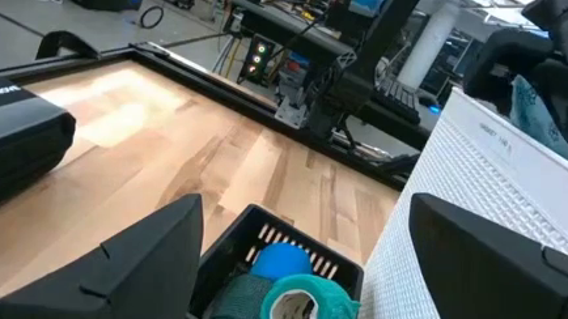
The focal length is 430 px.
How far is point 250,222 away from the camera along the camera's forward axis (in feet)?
1.208

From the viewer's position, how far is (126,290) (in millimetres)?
63

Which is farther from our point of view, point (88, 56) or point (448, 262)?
point (88, 56)

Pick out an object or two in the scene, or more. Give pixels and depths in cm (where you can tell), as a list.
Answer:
- black mesh tray [241, 242]
- teal roll [305, 314]: 27.5 cm
- blue tub [282, 259]: 33.9 cm

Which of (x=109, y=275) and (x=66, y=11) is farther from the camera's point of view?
(x=66, y=11)

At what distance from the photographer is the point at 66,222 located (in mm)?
334

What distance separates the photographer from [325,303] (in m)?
0.257

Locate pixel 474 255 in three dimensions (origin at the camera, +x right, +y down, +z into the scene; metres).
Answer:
(0.035, 0.018, 0.081)

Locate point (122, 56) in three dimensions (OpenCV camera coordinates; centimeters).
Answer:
(-28.1, -17.8, 71.7)

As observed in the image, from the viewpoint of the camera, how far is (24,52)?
8.946 feet

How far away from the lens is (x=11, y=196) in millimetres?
328

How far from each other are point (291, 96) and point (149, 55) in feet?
0.977

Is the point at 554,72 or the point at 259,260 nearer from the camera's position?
the point at 554,72

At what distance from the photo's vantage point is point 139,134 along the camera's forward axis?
0.518 meters

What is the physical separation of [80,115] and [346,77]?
40.7cm

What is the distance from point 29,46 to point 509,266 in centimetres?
340.8

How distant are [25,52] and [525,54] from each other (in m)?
3.151

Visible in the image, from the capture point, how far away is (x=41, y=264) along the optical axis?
29.0 centimetres
